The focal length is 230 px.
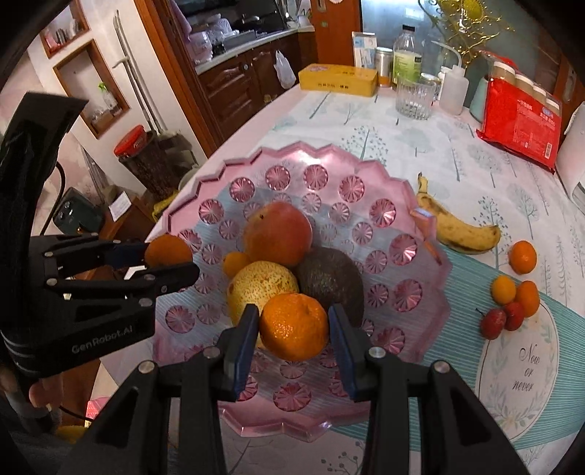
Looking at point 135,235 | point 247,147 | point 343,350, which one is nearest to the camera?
point 343,350

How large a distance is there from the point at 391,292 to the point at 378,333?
0.127 ft

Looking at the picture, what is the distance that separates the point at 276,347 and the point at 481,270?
0.849 feet

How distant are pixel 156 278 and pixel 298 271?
11.1cm

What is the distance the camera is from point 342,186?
0.230 metres

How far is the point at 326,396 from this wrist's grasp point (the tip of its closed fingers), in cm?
7.3

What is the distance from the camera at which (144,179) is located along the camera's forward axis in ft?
3.300

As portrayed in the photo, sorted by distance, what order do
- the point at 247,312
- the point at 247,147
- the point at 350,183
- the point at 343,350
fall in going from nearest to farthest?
the point at 343,350, the point at 247,312, the point at 350,183, the point at 247,147

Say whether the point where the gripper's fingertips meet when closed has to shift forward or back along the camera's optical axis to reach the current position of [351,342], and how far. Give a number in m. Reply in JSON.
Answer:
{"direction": "back", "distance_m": 0.043}

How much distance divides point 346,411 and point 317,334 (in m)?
0.066

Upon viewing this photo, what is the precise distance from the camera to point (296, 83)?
1.392m

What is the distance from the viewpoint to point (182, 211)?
0.225 metres

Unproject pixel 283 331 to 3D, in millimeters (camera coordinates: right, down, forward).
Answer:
(-5, 40, 108)

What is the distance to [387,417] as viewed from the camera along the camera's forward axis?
4.6cm

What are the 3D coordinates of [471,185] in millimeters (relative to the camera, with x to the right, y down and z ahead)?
(283, -104, 260)

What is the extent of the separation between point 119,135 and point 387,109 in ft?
4.535

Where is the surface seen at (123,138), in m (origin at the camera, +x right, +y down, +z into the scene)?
(-0.940, -0.625, 0.847)

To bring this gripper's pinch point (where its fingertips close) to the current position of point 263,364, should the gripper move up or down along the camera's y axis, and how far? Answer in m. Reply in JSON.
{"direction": "down", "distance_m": 0.062}

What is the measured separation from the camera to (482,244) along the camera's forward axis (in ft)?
0.632

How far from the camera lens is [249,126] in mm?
393

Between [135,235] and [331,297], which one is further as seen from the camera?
[135,235]

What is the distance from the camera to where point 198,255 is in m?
0.227

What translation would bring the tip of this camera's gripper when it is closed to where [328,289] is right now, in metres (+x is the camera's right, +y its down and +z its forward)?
(0.026, -0.007, 0.039)

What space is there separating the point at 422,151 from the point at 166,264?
389mm

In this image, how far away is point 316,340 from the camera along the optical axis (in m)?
0.109

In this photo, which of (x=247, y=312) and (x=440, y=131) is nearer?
(x=247, y=312)
